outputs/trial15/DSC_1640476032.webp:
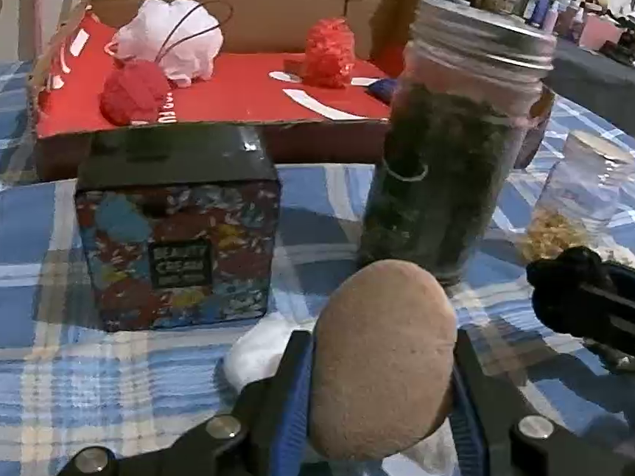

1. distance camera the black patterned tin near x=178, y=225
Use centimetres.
13.6 centimetres
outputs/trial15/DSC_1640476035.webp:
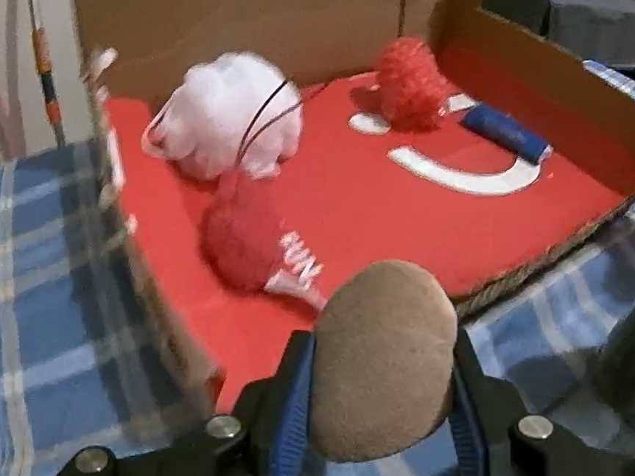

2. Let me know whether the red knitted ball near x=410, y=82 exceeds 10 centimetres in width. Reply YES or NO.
NO
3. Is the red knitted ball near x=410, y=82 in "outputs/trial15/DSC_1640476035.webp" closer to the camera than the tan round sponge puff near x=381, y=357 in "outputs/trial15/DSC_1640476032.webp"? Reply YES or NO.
NO
